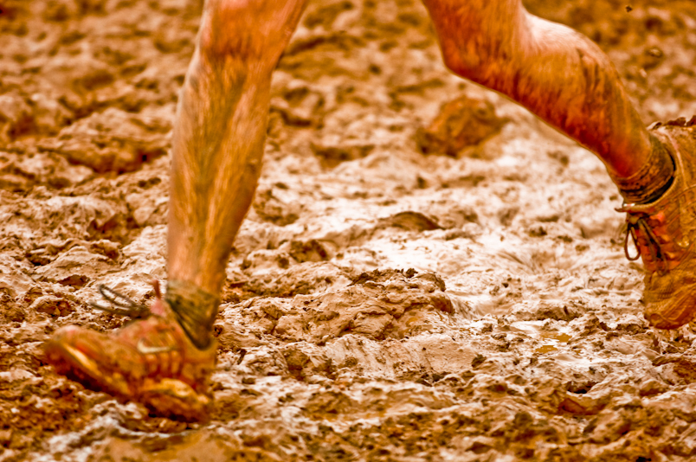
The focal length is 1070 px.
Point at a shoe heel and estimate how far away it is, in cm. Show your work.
Location: (175, 400)
Edge pixels: (141, 389), (207, 410)
Span in the image = sqrt((207 - 141)^2 + (410 - 389)^2) = 69 px
True span: about 10.7 cm
Depth = focal length * true span / span in the image = 1070 * 10.7 / 69 = 165.9 cm
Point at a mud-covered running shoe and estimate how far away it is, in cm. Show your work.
Location: (139, 360)
Edge pixels: (54, 334), (207, 381)
Span in the image = sqrt((207 - 54)^2 + (381 - 334)^2) = 160 px
True span: about 24.4 cm
Depth = focal length * true span / span in the image = 1070 * 24.4 / 160 = 163.2 cm
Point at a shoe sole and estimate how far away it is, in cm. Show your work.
Location: (119, 387)
Edge pixels: (47, 356), (208, 413)
Span in the image = sqrt((208 - 47)^2 + (413 - 356)^2) = 171 px
True span: about 26.2 cm
Depth = focal length * true span / span in the image = 1070 * 26.2 / 171 = 163.9 cm
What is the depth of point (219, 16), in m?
1.749
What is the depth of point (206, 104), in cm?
175.7
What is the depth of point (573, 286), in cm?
242.3
